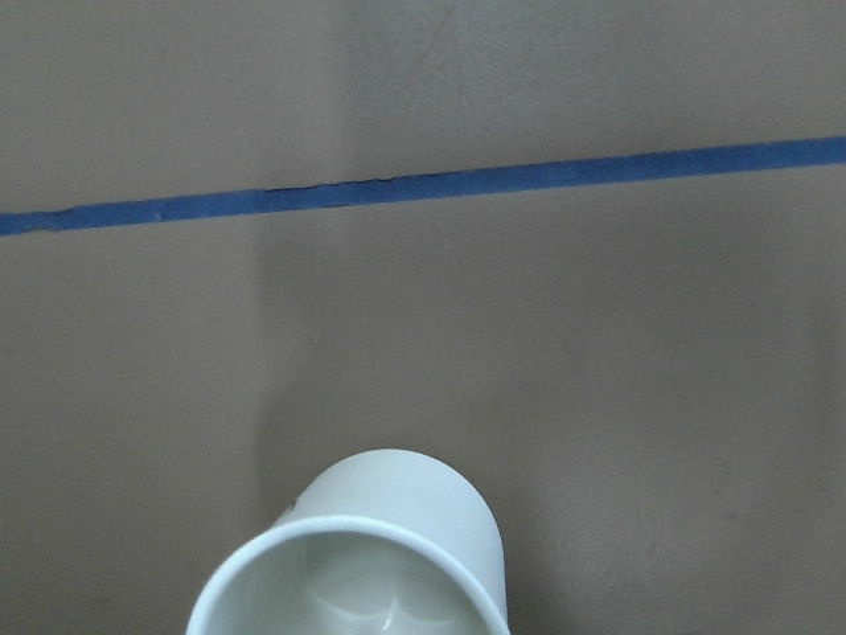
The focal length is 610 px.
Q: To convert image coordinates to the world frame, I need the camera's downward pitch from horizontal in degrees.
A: 82 deg
